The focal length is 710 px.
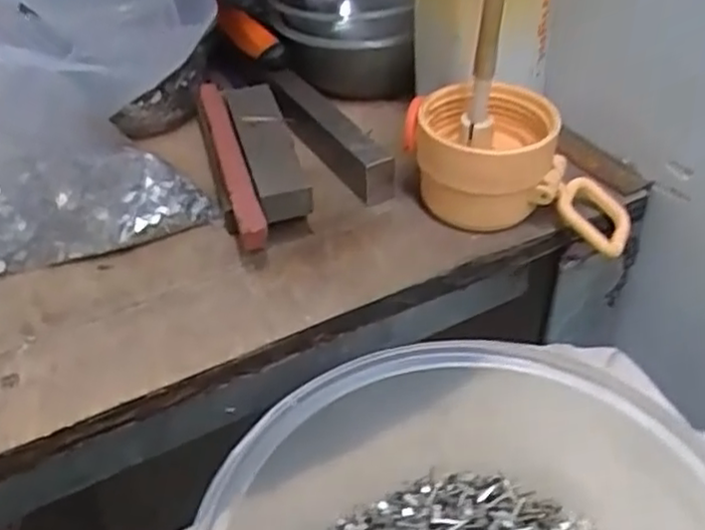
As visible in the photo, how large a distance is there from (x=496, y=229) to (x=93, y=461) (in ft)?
0.690

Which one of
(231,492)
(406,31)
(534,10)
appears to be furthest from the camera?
(406,31)

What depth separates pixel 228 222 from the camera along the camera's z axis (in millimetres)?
346

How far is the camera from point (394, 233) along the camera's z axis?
0.343 meters

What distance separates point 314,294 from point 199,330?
0.052m

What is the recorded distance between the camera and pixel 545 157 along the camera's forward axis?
314 mm

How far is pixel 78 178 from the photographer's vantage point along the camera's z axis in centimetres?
35.4

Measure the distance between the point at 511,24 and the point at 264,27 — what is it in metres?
0.168

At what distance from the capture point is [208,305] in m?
0.312

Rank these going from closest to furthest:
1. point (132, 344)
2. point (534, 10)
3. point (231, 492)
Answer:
1. point (231, 492)
2. point (132, 344)
3. point (534, 10)

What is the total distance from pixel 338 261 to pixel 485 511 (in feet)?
0.464

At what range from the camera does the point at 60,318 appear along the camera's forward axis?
1.018 feet

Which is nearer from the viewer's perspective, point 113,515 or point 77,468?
point 77,468

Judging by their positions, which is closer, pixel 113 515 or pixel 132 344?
pixel 132 344

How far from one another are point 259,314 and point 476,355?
115mm

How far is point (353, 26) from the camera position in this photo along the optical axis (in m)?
0.391

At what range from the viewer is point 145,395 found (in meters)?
0.277

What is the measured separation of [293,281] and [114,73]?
0.389ft

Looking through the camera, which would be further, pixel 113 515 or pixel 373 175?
pixel 113 515

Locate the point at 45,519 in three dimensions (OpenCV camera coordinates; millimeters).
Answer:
(-171, 142, 397)

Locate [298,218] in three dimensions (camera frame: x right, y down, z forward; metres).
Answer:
(-0.026, -0.022, 0.342)

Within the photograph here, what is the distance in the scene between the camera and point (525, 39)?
0.330 meters

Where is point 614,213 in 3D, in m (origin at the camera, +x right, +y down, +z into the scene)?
(0.125, -0.024, 0.339)
